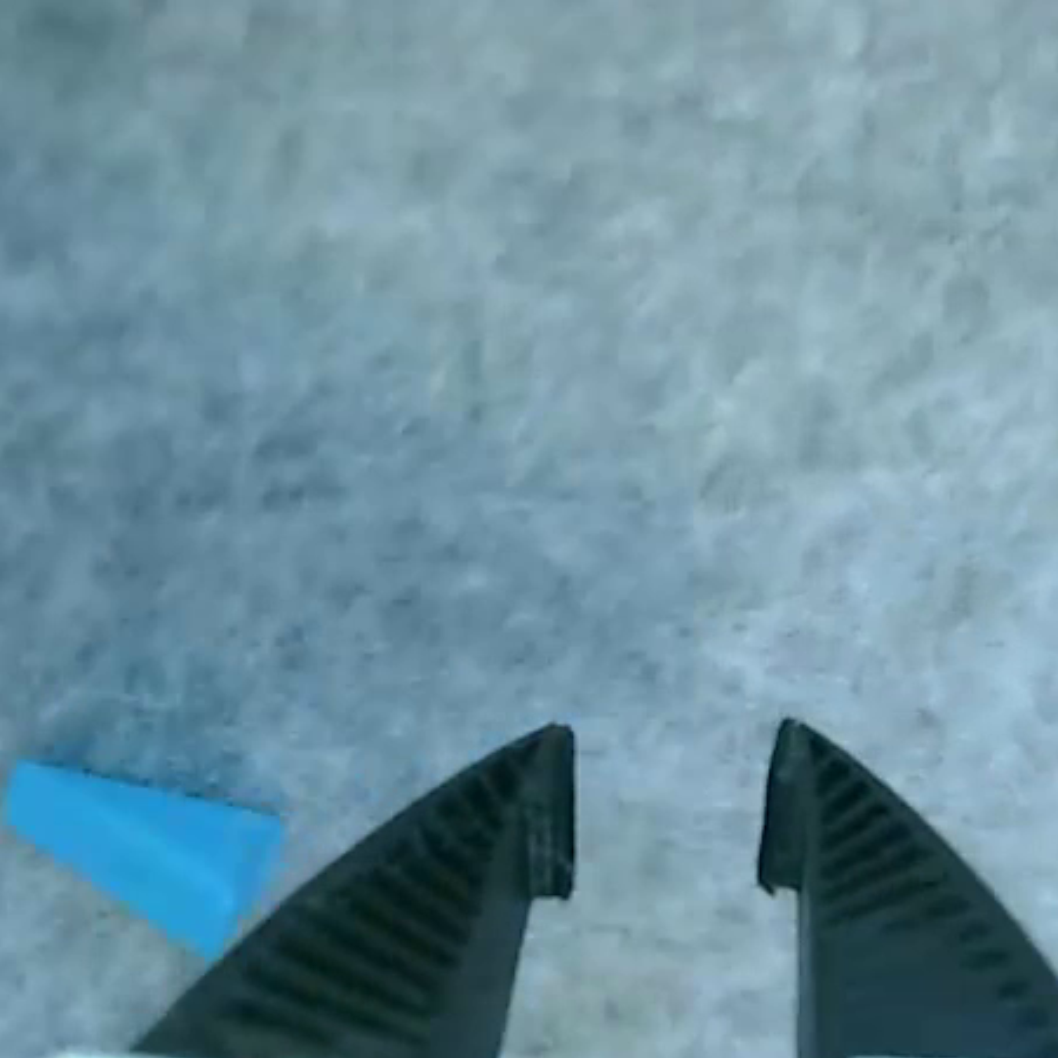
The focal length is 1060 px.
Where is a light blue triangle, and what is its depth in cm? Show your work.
Pixel: (177, 856)
Edges: (13, 773), (257, 895)
Apparent size = √((257 - 13)² + (895 - 773)²) = 273 px
Physical size ≈ 3.5 cm
Distance from the camera = focal length · physical size / apparent size = 1060 · 3.5 / 273 = 13.6 cm
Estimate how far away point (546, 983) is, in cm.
14.6
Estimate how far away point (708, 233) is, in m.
0.139
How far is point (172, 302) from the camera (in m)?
0.131
